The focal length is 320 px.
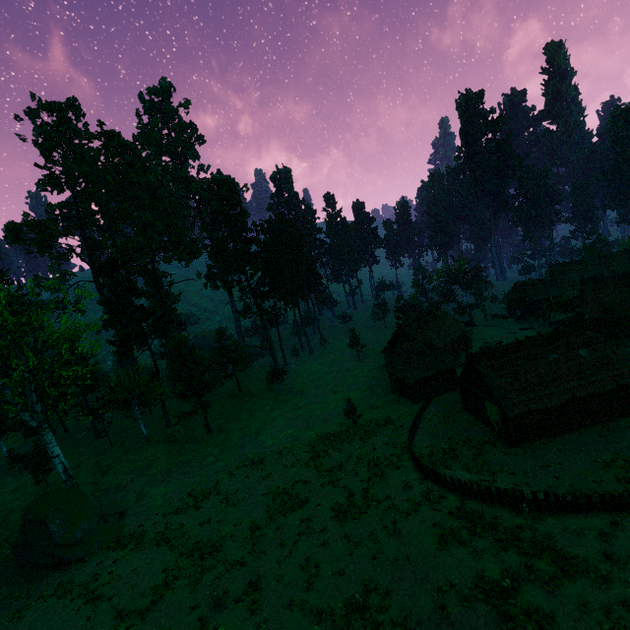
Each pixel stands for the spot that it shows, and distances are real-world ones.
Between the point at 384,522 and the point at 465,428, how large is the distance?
51.4 ft

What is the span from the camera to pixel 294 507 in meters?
26.5

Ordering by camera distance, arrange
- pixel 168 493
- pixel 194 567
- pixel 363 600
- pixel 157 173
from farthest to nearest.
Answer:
pixel 157 173 → pixel 168 493 → pixel 194 567 → pixel 363 600

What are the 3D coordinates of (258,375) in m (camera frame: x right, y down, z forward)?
(-10.53, 11.27, 58.62)

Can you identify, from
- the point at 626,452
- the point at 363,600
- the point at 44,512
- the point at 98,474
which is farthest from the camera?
the point at 98,474

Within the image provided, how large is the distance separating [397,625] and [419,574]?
2626 millimetres

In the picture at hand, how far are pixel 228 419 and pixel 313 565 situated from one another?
28.0 meters

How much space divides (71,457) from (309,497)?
117ft

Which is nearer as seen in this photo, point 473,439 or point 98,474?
point 473,439

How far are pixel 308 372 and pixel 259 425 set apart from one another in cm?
1752

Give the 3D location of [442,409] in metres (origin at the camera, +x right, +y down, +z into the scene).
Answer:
(14.58, 10.75, 36.03)

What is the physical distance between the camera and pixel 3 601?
2402 centimetres

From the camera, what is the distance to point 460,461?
93.4 feet

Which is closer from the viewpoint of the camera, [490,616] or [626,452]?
[490,616]

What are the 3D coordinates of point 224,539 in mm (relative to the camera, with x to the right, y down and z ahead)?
(-7019, 17528, 24547)

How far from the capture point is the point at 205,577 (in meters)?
21.4

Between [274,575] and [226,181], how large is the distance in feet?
175

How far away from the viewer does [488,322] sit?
63.9 metres

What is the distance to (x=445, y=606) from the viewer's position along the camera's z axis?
608 inches

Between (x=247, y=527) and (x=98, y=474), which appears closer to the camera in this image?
(x=247, y=527)

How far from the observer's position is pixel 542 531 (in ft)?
57.0

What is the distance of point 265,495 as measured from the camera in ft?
95.5

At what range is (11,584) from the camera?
2538cm
